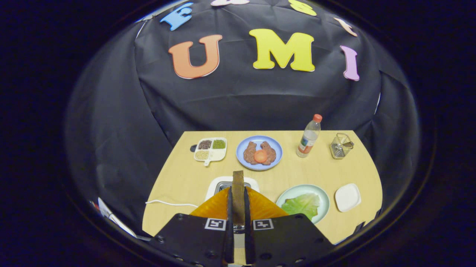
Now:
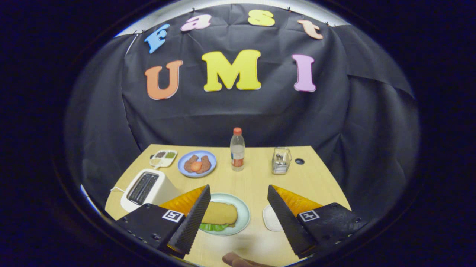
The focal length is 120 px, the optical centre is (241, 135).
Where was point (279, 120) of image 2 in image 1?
[327, 104]
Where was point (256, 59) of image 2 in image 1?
[310, 42]
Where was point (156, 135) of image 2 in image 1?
[189, 120]
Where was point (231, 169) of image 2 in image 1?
[296, 155]
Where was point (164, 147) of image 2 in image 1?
[205, 135]
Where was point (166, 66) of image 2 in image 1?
[198, 40]
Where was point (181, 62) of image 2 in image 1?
[220, 36]
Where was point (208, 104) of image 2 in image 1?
[258, 83]
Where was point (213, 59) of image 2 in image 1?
[264, 36]
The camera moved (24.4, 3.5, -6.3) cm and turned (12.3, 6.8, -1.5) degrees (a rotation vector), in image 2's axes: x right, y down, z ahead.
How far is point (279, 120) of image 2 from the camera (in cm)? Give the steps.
In image 1: (327, 104)
Lens distortion: too large to triangulate
Estimated depth ≈ 77.7 cm
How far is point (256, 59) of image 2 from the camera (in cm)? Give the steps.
In image 1: (310, 42)
Lens distortion: too large to triangulate
Estimated depth ≈ 57.5 cm
